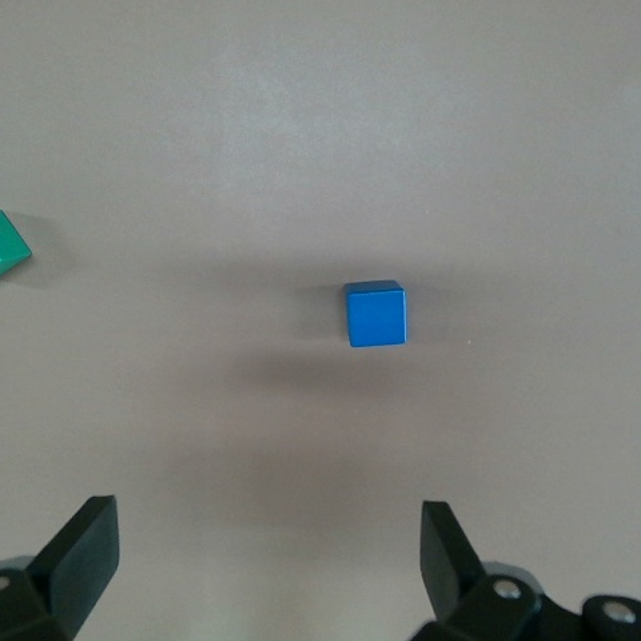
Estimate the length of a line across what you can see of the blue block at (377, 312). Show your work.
Actual size ≈ 5.0 cm
Edge pixels: (348, 315), (405, 311)
Size in the image = √((405 - 348)² + (315 - 311)²) = 57 px
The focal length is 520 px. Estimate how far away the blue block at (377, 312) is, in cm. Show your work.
Depth = focal length × actual size / size in the image = 520 × 5.0 / 57 = 45.6 cm
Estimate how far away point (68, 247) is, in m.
0.49
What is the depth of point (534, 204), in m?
0.47
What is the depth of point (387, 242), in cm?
48.3
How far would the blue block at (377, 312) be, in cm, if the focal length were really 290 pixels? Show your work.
Depth = focal length × actual size / size in the image = 290 × 5.0 / 57 = 25.4 cm
